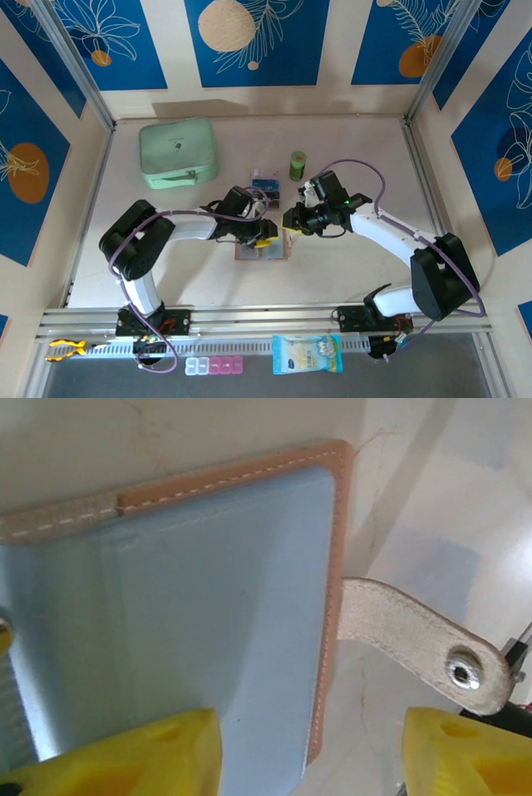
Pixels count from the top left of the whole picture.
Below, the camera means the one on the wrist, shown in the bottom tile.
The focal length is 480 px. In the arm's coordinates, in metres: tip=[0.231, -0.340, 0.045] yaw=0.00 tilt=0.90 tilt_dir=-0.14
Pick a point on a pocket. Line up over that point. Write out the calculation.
Pocket: at (194, 579)
Where the gripper would land: (235, 682)
Gap right in the picture ≈ -0.006 m
Gap up in the picture ≈ 0.031 m
Picture right, in the arm's axes = (cos(yaw), sin(yaw)) = (cos(0.00), sin(0.00)) = (1.000, 0.000)
Picture up, in the arm's axes = (-sin(yaw), cos(yaw)) = (0.000, 1.000)
Move = gap right × picture right + gap up × picture up = -0.006 × (1.000, 0.000) + 0.031 × (0.000, 1.000) = (-0.006, 0.031) m
Target = tip + move = (0.231, -0.340) + (-0.006, 0.031) = (0.225, -0.309) m
Length of the move = √((-0.006)² + 0.031²) = 0.032 m
Already lined up (within 0.02 m)? 0.032 ≥ 0.02, so no
